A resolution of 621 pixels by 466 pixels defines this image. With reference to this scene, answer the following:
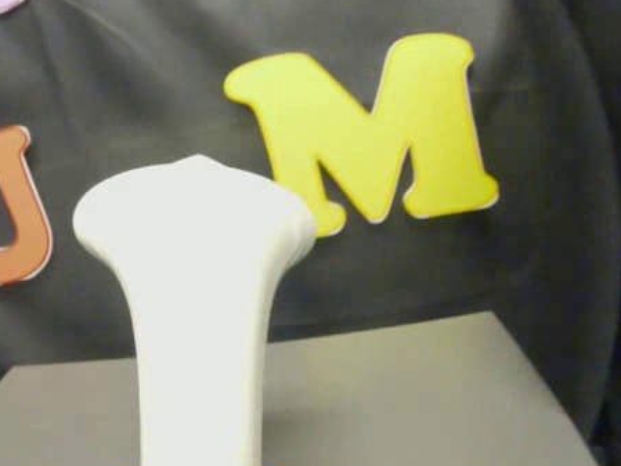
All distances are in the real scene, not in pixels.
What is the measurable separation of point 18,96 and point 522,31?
810 mm

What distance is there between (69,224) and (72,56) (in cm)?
31.1

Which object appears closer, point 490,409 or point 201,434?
point 201,434

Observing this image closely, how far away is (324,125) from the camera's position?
2.020ft

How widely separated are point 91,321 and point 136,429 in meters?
0.441

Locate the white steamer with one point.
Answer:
(197, 375)

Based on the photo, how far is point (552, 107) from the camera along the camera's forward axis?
610mm

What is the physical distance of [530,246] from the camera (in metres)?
0.697

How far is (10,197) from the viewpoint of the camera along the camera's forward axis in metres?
0.599

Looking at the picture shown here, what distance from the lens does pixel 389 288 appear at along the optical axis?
698mm

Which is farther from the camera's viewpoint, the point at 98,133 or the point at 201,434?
the point at 98,133

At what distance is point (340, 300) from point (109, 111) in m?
0.484

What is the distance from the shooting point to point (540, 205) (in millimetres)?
674

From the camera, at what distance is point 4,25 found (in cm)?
51.3

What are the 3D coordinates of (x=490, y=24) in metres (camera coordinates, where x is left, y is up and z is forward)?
(-0.308, 0.390, 0.591)

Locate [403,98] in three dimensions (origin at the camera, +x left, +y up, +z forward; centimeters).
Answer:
(-14.1, 22.3, 60.9)

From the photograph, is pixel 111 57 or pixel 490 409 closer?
pixel 490 409

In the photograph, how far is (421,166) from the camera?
639mm
